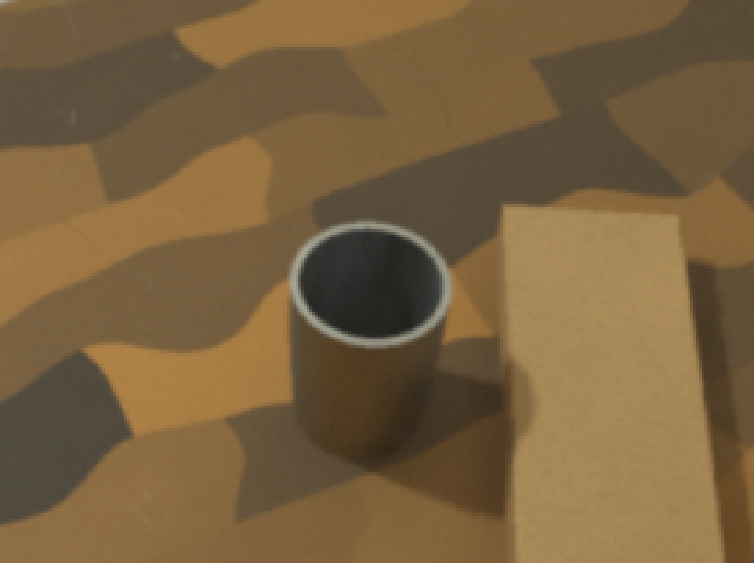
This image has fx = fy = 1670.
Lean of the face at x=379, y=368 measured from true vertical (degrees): 1
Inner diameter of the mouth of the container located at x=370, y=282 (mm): 30
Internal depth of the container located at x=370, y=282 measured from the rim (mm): 38
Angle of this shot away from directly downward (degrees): 40
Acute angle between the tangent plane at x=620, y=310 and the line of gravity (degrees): 90
